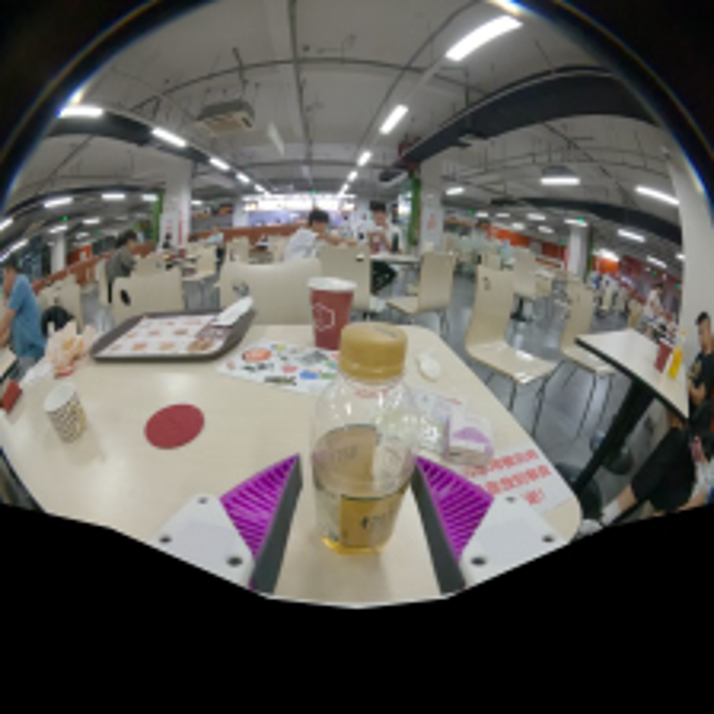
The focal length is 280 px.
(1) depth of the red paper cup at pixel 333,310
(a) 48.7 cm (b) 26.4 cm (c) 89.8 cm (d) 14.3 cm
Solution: (a)
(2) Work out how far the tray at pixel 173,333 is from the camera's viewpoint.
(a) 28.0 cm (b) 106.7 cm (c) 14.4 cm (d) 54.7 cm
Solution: (d)
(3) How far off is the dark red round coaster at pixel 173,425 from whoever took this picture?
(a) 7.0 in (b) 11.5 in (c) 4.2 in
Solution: (b)
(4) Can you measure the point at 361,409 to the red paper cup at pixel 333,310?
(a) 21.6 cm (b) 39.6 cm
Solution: (b)
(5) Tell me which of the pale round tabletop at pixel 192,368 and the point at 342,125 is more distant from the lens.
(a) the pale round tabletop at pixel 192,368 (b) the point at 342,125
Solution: (b)
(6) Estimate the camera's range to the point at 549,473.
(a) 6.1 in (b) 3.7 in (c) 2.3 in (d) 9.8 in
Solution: (d)
